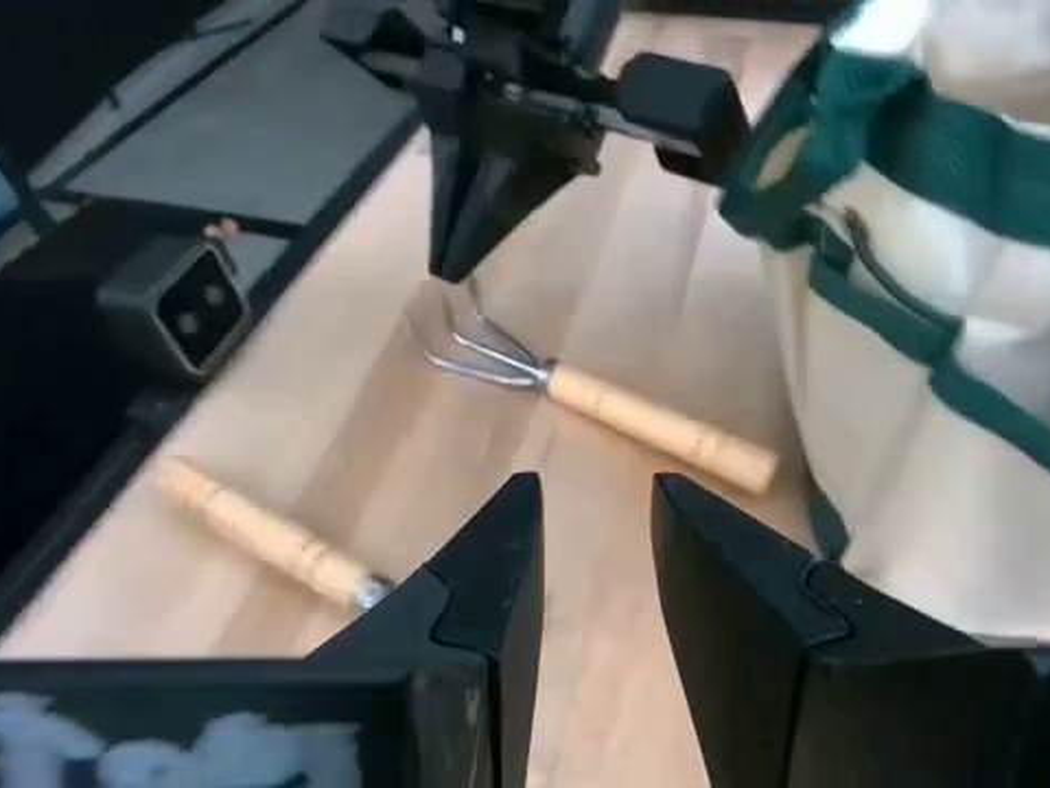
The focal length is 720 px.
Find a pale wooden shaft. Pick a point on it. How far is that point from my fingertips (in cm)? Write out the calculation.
Where the fingertips would meet: at (612, 511), depth ≈ 10.9 cm
Pale wooden shaft: at (738, 460), depth ≈ 26.4 cm
Ahead = object depth - fingertip depth = 26.4 - 10.9 = 15.5 cm
Right of the fingertips ≈ 6.1 cm
Down from the fingertips ≈ 0.8 cm
Distance = sqrt(ahead^2 + right^2 + down^2) = sqrt(15.5^2 + 6.1^2 + 0.8^2) = 16.7 cm
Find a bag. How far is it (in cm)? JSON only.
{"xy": [1007, 250], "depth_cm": 13.9}
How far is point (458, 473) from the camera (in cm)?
27.3
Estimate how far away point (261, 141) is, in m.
2.131
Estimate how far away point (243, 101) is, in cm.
230.2
